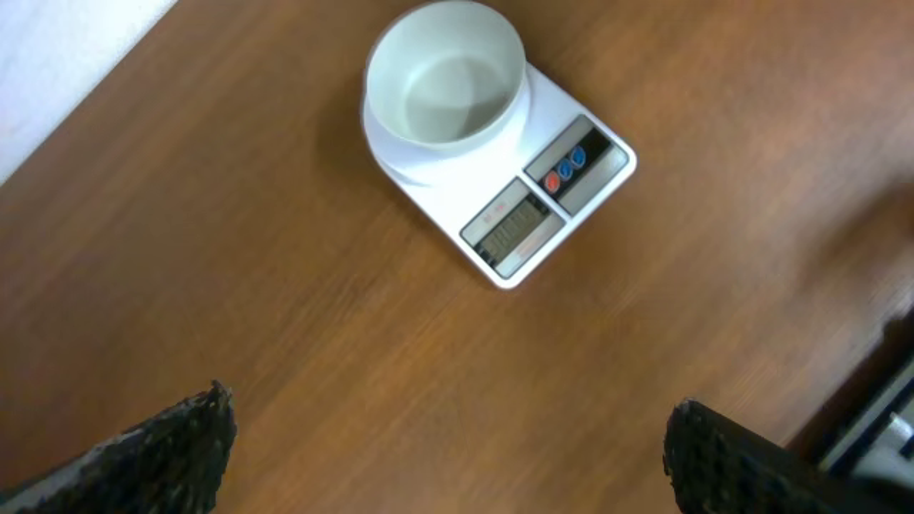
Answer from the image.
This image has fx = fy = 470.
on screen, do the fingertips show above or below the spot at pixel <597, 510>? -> above
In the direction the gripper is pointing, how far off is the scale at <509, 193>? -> 0.291 meters
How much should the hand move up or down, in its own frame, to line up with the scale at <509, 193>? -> down by 0.047 meters
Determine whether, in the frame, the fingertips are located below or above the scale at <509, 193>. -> below
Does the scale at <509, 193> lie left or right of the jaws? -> right
